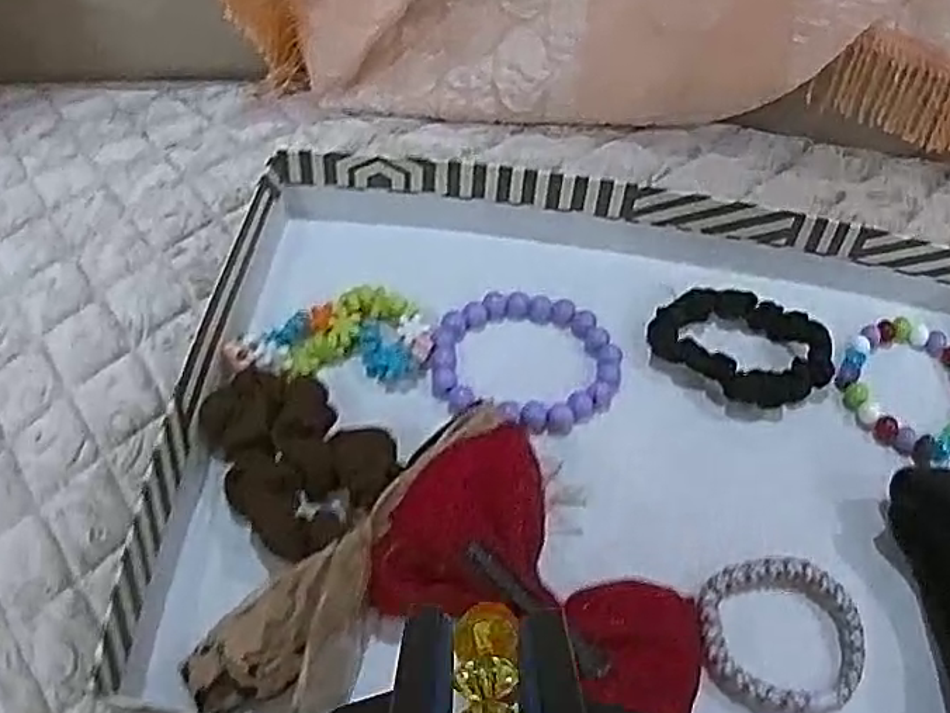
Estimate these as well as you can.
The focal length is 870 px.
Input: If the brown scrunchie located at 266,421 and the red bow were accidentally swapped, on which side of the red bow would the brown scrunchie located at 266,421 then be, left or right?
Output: right
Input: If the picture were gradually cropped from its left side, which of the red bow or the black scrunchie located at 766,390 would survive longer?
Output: the black scrunchie
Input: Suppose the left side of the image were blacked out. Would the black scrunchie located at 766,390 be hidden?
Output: no
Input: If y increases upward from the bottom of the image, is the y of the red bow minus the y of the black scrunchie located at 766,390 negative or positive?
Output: negative
